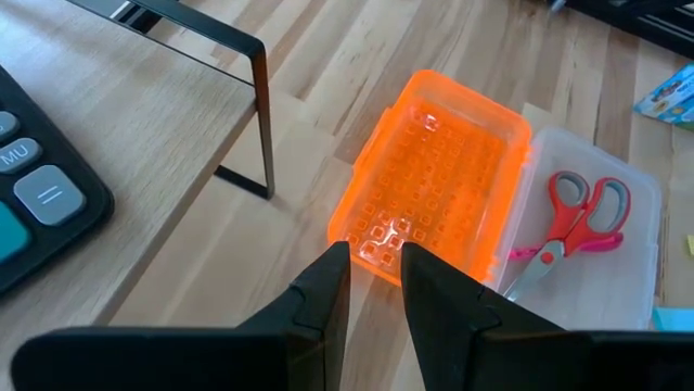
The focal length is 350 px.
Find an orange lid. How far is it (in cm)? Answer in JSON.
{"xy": [427, 197], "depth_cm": 34.4}
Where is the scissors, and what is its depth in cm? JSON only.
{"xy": [572, 231], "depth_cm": 32.7}
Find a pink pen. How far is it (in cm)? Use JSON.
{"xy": [601, 246], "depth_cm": 33.4}
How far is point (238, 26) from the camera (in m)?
0.396
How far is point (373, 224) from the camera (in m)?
0.326
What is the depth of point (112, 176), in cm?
15.8
